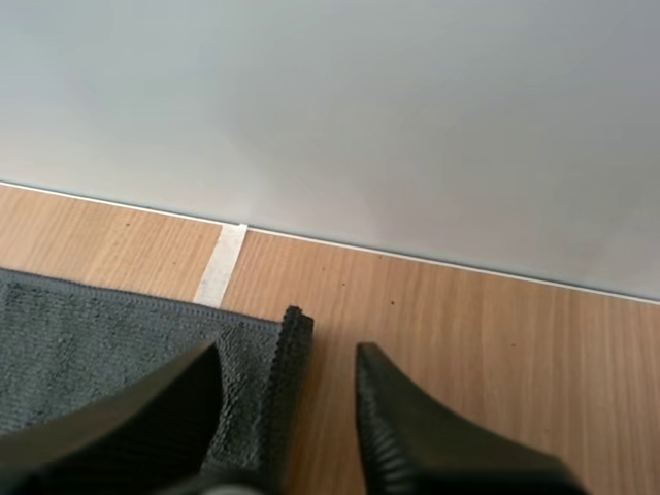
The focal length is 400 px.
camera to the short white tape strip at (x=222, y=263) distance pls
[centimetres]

16.7

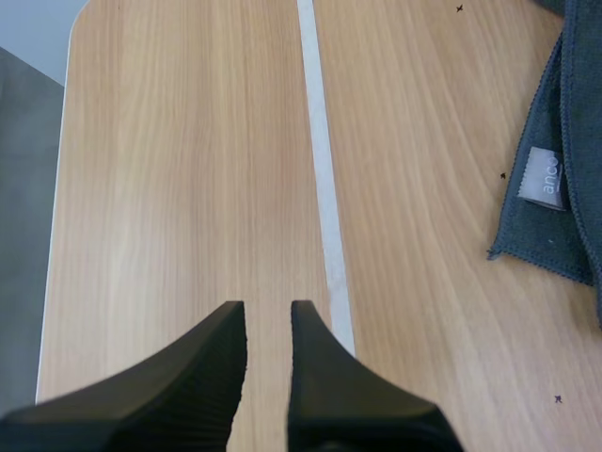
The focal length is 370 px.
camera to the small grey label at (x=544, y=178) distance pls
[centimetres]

19.8

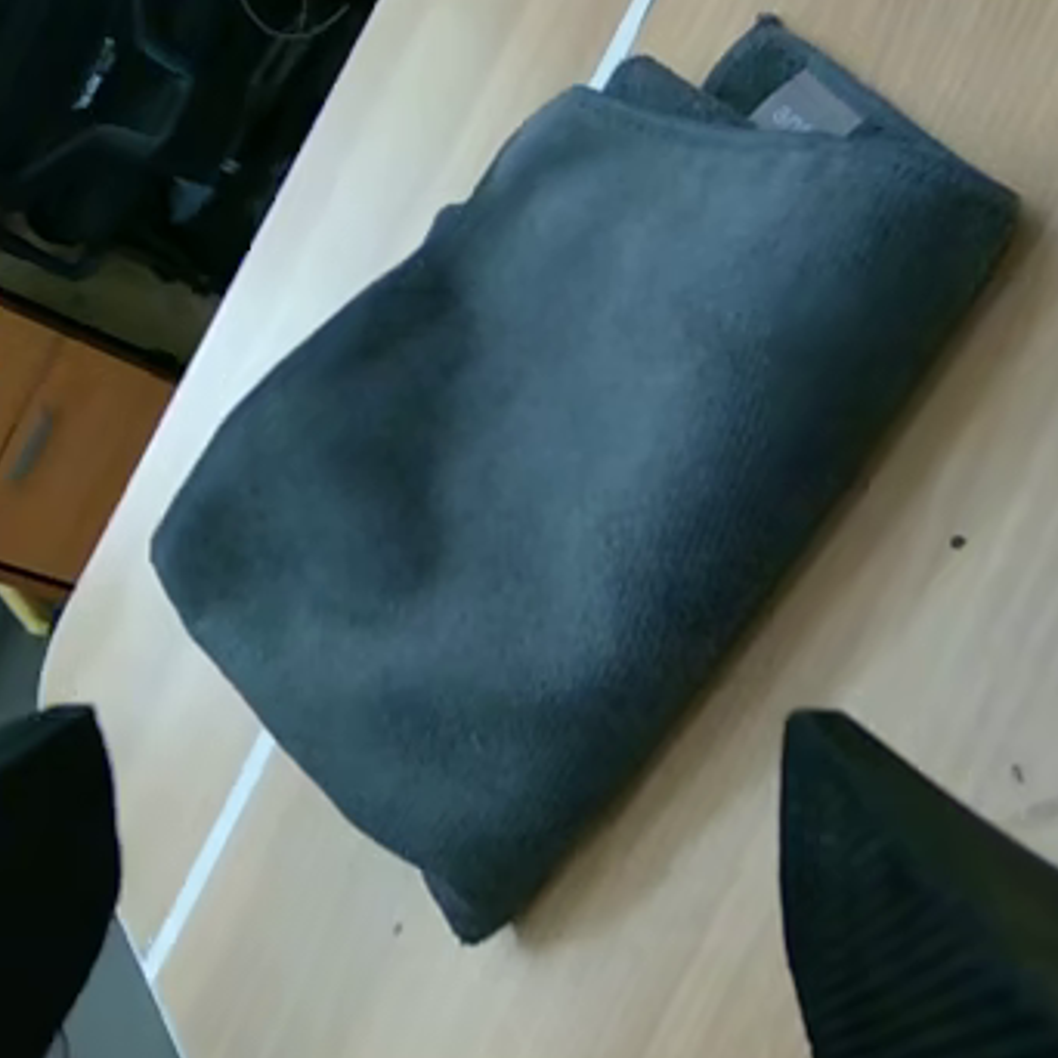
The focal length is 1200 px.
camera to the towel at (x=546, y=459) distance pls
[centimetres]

31.3

